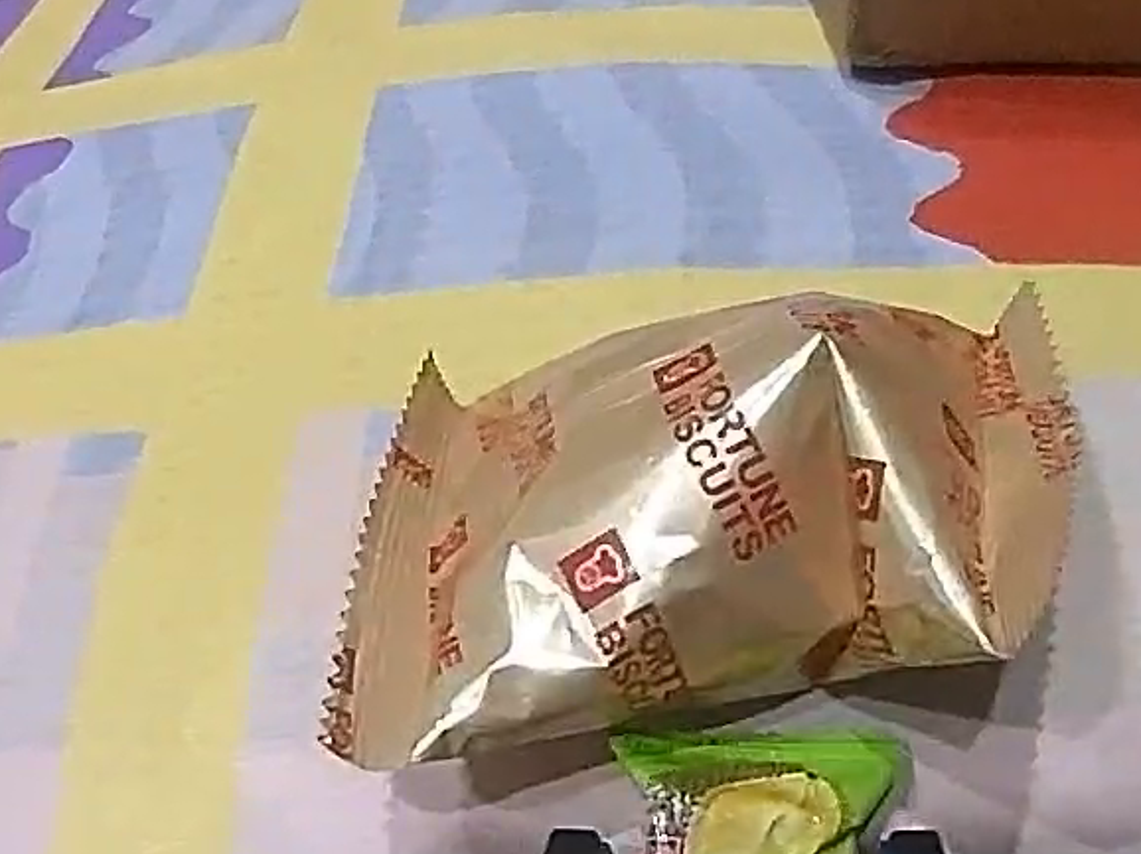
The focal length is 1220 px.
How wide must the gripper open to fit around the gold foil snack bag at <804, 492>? 1.7 inches.
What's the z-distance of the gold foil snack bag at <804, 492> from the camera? 4.6 inches.
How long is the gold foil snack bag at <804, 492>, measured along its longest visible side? 3.2 inches.
